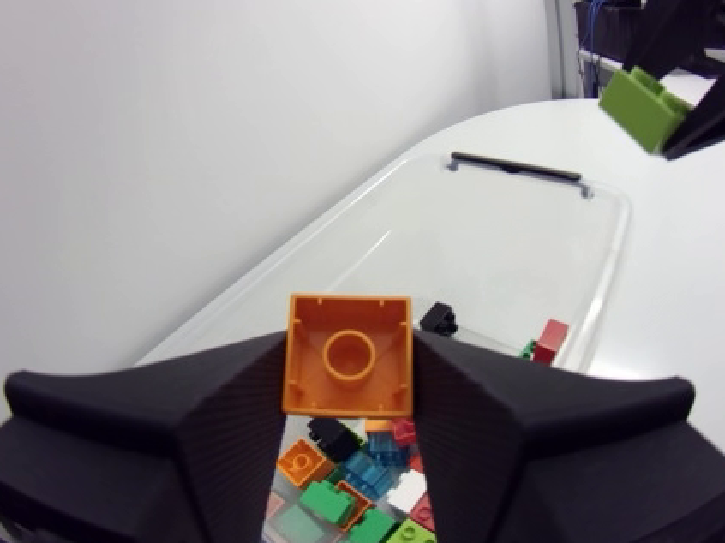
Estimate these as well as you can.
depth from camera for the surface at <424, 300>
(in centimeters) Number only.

37.8

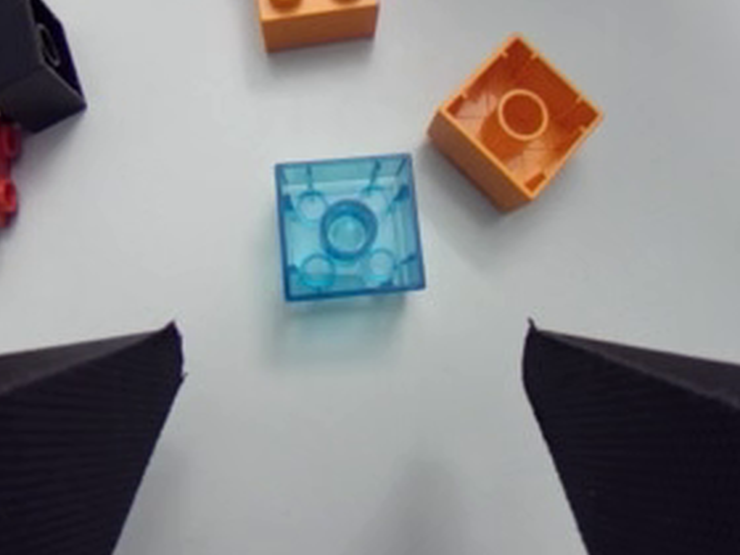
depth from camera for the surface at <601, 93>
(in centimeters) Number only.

16.4

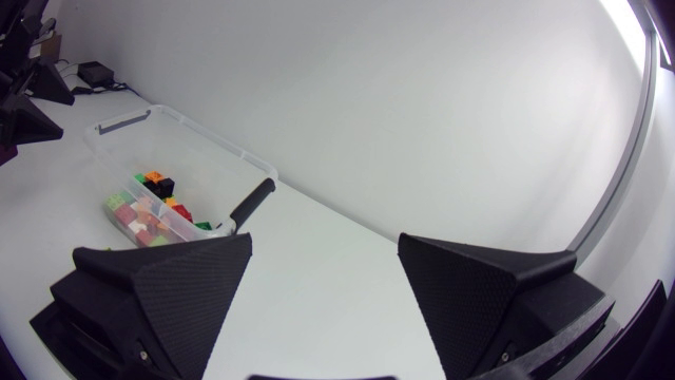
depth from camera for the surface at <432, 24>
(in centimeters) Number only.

44.7

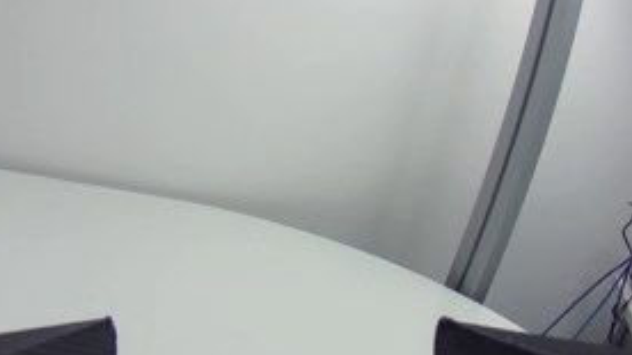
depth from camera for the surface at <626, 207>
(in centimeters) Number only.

117.2

